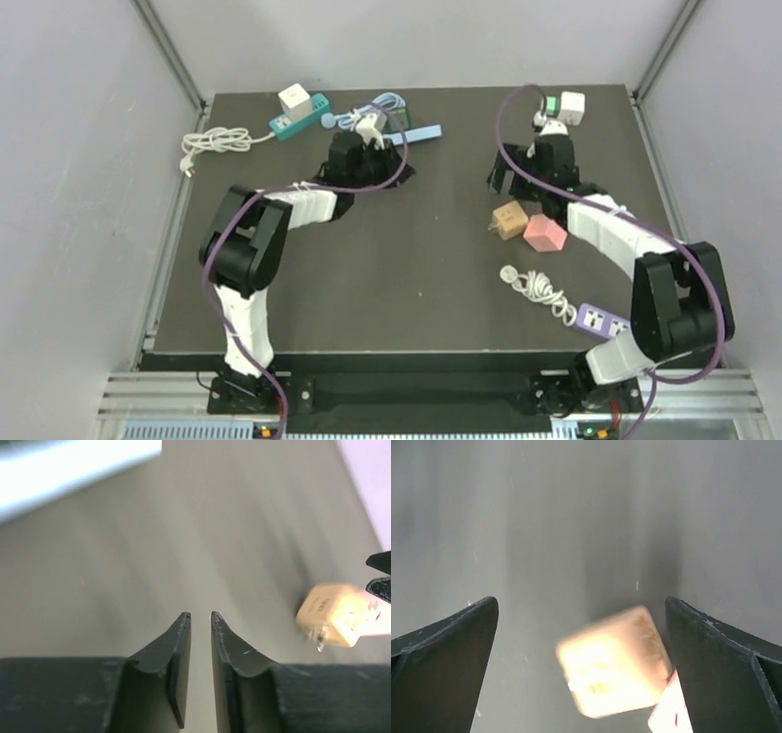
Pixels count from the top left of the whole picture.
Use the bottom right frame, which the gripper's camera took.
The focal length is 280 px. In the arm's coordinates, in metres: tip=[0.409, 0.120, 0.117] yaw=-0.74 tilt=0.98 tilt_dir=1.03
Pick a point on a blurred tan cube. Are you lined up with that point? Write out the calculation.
Blurred tan cube: at (613, 662)
Going straight down, the gripper lands at: (613, 596)
Gap right in the image ≈ 0.011 m
Gap up in the image ≈ -0.040 m
Image right, in the arm's axes = (cos(yaw), sin(yaw)) = (cos(-0.74), sin(-0.74)) = (0.738, -0.674)
Image up, in the arm's axes = (-sin(yaw), cos(yaw)) = (0.674, 0.738)
Move = gap right · image right + gap up · image up = 0.011 · (0.738, -0.674) + (-0.040) · (0.674, 0.738) = (-0.019, -0.037) m
New position = tip + move = (0.409, 0.120) + (-0.019, -0.037) = (0.390, 0.083) m
Distance to move = √((-0.019)² + (-0.037)²) = 0.042 m
Lined up (within 0.02 m)? 0.042 ≥ 0.02, so no
